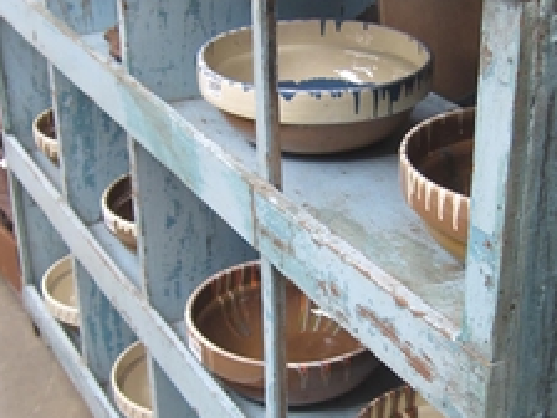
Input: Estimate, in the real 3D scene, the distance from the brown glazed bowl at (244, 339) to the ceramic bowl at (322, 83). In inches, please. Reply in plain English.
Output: The segment joining the brown glazed bowl at (244, 339) and the ceramic bowl at (322, 83) has a length of 23.3 inches.
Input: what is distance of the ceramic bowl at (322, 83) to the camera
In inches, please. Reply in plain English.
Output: The ceramic bowl at (322, 83) is at a depth of 90.4 inches.
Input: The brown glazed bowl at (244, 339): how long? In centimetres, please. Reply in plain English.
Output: The object referred to as the brown glazed bowl at (244, 339) is roughly 33.5 centimetres long.
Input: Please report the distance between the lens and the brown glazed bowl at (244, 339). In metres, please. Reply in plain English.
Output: The depth of the brown glazed bowl at (244, 339) is 2.700 metres.
